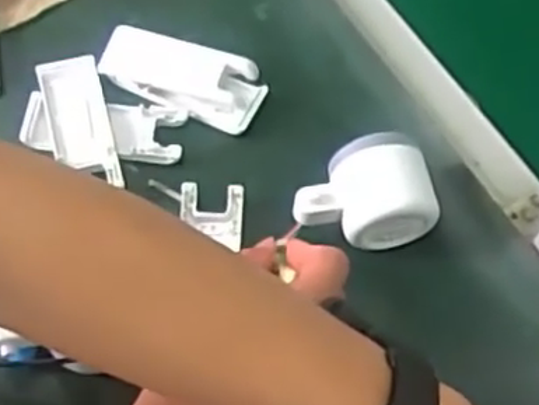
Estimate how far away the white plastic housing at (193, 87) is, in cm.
57.8
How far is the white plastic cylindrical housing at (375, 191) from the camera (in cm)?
51.0
